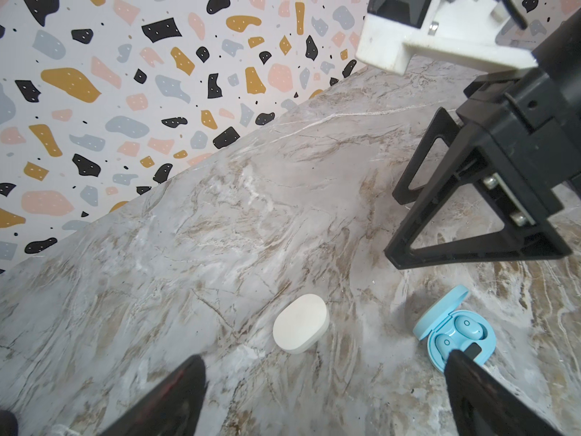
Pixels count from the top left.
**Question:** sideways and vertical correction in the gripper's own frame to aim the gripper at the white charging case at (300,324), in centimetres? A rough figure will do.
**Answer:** left by 2 cm, then down by 10 cm

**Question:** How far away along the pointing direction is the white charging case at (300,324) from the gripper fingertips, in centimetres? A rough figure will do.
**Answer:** 11 cm

